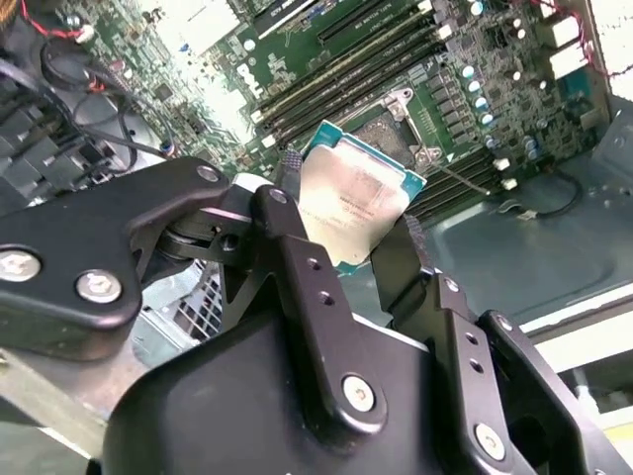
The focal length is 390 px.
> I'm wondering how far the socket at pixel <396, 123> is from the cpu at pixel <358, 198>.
19 centimeters
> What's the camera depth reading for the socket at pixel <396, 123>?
31 centimeters
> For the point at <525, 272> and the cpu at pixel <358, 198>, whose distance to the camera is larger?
The point at <525, 272>
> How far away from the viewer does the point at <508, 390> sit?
10 centimeters
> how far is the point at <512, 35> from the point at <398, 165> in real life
21 centimeters
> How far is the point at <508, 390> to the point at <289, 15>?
21 centimeters
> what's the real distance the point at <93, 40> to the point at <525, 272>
35 centimeters
